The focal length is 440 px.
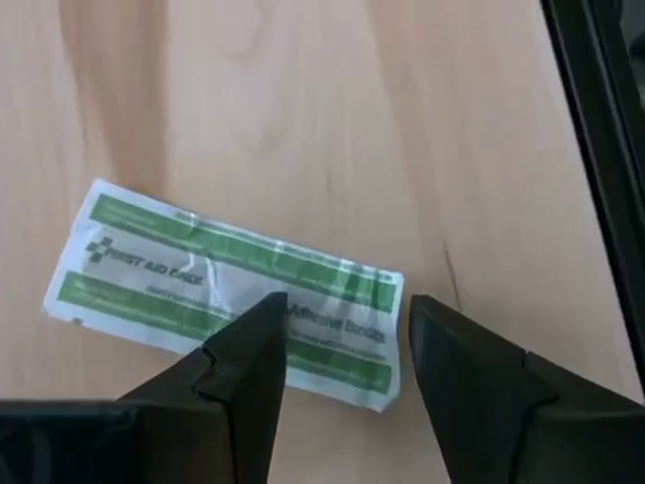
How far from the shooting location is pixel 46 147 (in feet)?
0.351

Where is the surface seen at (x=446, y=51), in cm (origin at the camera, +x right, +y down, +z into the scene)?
(3.5, -5.3, 12.3)

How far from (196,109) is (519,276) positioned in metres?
0.097

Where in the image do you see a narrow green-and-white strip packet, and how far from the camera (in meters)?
(218, 292), 0.109 meters

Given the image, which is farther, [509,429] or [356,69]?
[356,69]

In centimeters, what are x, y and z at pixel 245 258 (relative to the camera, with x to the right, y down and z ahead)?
(-2.0, 0.4, 11.0)

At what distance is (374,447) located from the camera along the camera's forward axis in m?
0.110

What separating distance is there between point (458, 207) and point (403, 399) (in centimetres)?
5.3

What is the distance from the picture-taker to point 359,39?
0.393ft

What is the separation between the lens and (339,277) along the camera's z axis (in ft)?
0.370

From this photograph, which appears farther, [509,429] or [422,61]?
[422,61]

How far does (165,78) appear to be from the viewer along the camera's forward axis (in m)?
0.112

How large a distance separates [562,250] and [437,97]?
55 mm

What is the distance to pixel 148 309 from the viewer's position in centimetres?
10.6

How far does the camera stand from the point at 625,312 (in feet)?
0.404

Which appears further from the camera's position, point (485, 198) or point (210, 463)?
point (485, 198)

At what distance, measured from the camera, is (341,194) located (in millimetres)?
115

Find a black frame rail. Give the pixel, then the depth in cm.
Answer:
[616, 202], 12.5 cm

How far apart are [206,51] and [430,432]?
11.5 centimetres
